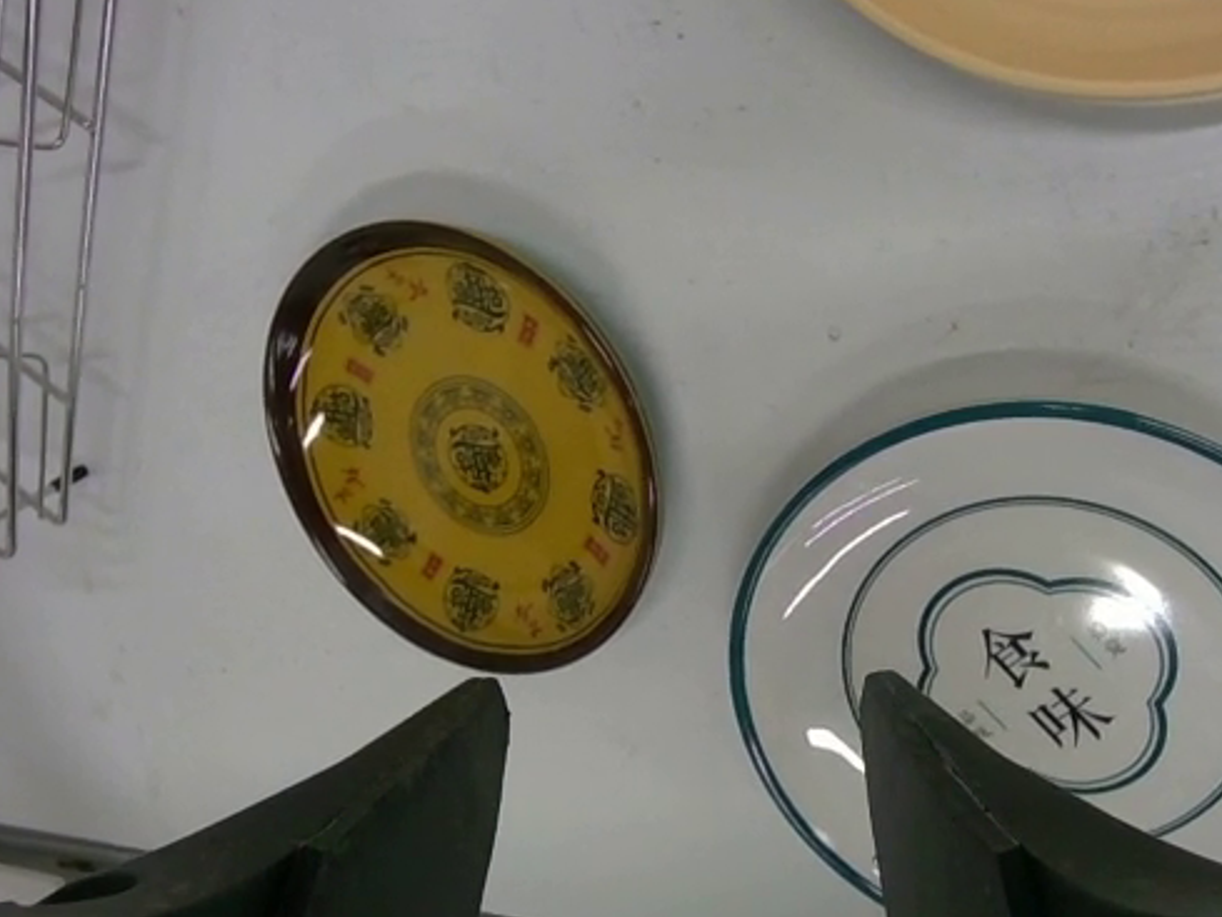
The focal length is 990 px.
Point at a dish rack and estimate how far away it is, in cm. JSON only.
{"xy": [8, 31], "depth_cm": 33.2}
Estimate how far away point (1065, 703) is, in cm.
28.6
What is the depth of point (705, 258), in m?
0.276
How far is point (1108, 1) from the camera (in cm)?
20.5
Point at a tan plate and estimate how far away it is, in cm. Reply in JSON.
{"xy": [458, 433], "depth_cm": 32.2}
